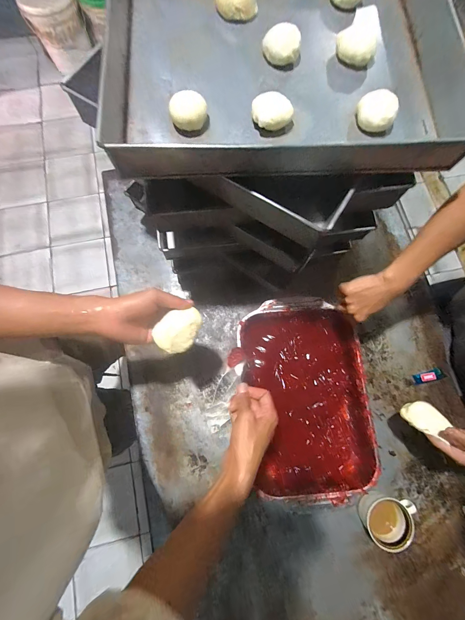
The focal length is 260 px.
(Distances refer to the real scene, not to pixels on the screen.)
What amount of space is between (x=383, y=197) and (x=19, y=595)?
25.20 inches

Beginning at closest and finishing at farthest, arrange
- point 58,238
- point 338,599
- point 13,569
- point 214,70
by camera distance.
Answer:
point 13,569 → point 214,70 → point 338,599 → point 58,238

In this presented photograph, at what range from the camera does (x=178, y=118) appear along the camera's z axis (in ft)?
1.163

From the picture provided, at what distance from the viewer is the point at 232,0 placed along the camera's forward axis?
1.273 ft

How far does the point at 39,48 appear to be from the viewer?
1.833m

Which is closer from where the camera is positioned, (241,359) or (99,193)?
(241,359)

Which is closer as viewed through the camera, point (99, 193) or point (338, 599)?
point (338, 599)

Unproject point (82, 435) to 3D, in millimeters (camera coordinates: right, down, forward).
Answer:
(-215, 179, 376)

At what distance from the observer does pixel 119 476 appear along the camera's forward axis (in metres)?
1.260

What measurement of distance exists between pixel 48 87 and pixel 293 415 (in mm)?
2365

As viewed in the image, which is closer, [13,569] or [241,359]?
[13,569]

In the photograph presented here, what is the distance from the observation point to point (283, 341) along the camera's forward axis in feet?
2.067

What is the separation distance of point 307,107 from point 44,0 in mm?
2044

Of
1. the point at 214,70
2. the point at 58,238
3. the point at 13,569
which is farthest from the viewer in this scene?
the point at 58,238

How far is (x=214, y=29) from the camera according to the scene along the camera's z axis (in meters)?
0.415

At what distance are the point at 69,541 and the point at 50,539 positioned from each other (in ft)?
0.090

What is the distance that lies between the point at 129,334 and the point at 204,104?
333mm

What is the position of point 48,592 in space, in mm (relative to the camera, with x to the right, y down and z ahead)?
(-155, 238, 221)

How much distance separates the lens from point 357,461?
1.816ft

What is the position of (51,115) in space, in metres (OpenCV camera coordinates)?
(-1.162, -1.249, 1.693)

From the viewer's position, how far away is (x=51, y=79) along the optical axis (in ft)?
5.767

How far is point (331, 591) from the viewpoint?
0.534 m

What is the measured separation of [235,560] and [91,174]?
1.961m
